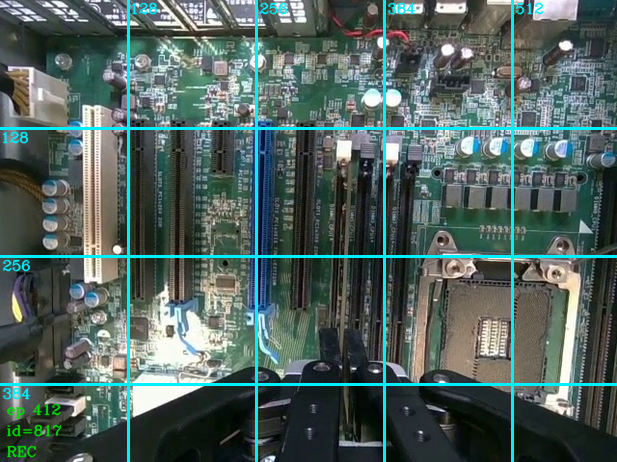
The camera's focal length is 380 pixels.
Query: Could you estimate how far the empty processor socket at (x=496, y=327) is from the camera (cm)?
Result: 18.4
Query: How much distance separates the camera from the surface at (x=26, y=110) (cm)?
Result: 16.7
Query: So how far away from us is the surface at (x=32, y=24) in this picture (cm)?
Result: 17.8
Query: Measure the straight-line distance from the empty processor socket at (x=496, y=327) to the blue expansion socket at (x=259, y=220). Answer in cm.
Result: 12.6
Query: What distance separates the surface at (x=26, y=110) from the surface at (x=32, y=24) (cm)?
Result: 4.6
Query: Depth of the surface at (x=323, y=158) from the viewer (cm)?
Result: 18.3
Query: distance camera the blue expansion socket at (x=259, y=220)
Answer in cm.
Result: 18.2
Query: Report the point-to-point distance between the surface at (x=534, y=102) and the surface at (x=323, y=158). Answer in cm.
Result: 10.1
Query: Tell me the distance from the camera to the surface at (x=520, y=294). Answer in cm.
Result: 18.1
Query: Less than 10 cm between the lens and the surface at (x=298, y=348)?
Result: no
